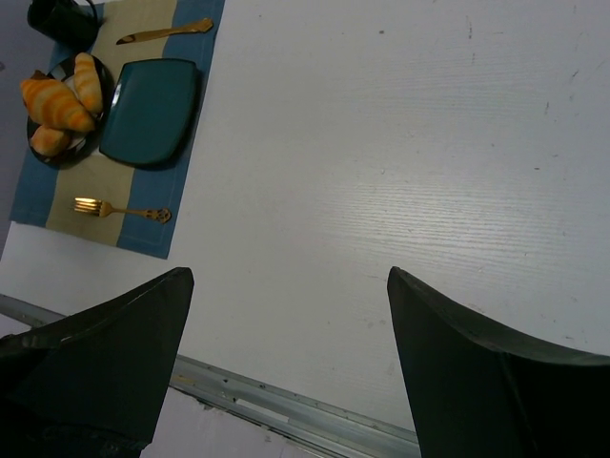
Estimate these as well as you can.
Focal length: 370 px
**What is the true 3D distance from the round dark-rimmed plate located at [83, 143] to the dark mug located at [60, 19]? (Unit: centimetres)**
approx. 24.1 centimetres

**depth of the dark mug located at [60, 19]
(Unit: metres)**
approx. 0.688 metres

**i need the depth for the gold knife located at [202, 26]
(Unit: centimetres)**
approx. 62.9 centimetres

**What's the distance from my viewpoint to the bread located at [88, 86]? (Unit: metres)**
approx. 0.639 metres

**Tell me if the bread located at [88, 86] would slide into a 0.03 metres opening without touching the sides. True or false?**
false

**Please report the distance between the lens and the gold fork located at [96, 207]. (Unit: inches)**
approx. 25.3 inches

